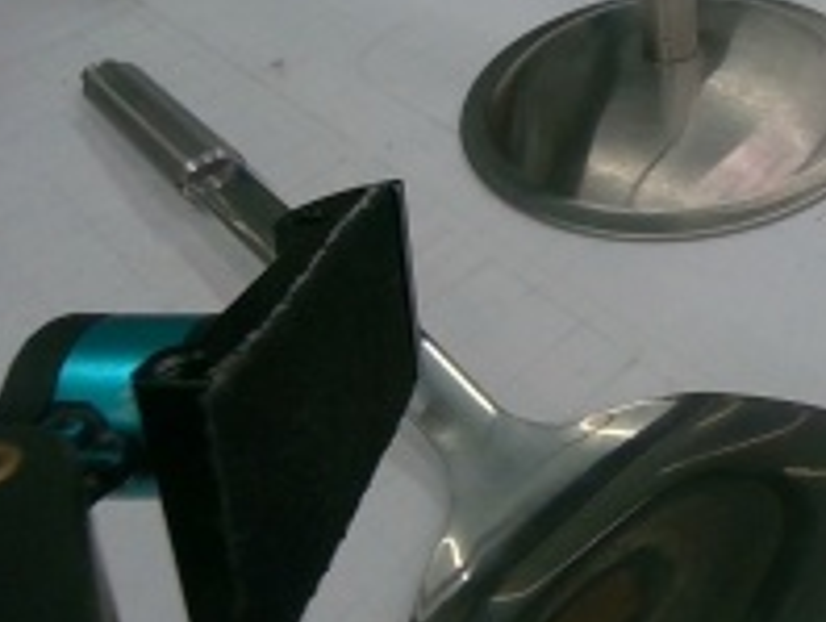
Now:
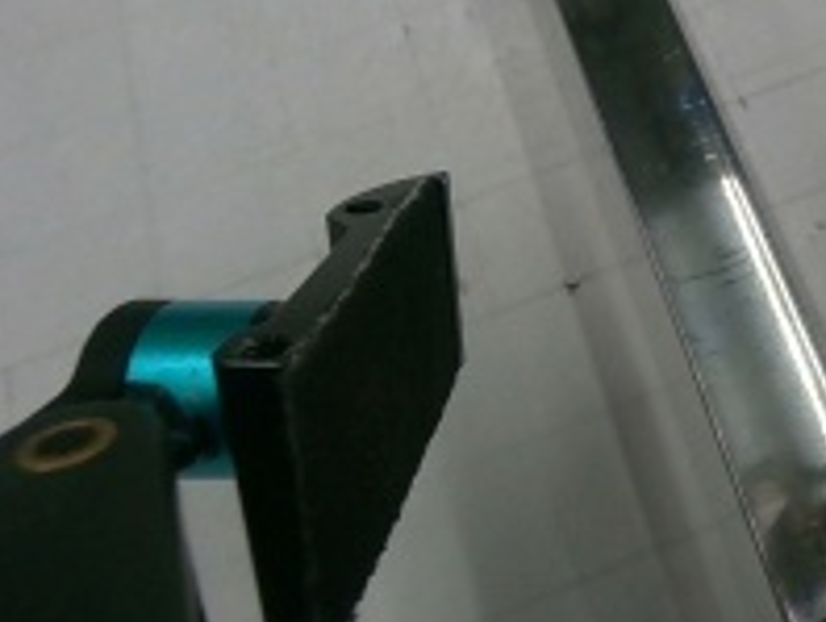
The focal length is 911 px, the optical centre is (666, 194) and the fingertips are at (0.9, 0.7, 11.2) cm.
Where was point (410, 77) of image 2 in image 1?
[125, 271]
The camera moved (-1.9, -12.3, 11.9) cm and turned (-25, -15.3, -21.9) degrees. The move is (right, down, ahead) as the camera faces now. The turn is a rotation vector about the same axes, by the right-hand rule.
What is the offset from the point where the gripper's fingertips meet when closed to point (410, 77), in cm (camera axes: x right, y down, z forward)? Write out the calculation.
In image 1: (125, 271)
Lens distortion: small
Without the rotation = (125, 271) rotated by (25, 15.3, 21.9) degrees = (462, -285)
Parallax in y = -285 - 77 = -362 px
Pixels from centre = -285 - 194 = -479 px
Depth = (focal length * move down - pixels from centre * move ahead) / parallax = (911 * (-12.3) - (-479) * 11.9) / (-362) = (-11205.3 - (-5700.1)) / (-362) = -5505.2 / (-362) = 15.2 cm
Right of the camera = (x - centre x) * depth / focal length = (410 - 666) * 15.2 / 911 = -4.3 cm
Down from the camera = (y - centre y) * depth / focal length = (77 - 194) * 15.2 / 911 = -2.0 cm
Offset = (right, down, depth) - fingertips = (-4.3, -2.0, 15.2) - (0.9, 0.7, 11.2) = (-5.2, -2.7, 4.0) cm
If I closed now, would that point be between the fingertips? no
